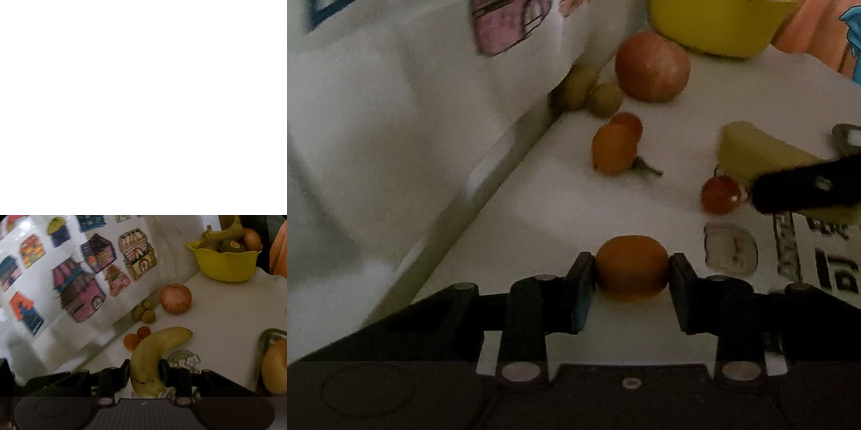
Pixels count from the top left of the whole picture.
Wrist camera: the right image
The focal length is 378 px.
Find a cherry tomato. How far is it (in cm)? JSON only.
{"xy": [721, 194], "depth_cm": 20.8}
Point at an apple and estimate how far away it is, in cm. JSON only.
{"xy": [652, 67], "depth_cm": 29.8}
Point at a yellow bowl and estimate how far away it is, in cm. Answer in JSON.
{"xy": [707, 17], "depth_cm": 40.3}
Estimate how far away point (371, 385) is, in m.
0.046
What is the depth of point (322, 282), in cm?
9.3
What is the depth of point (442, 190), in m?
0.126
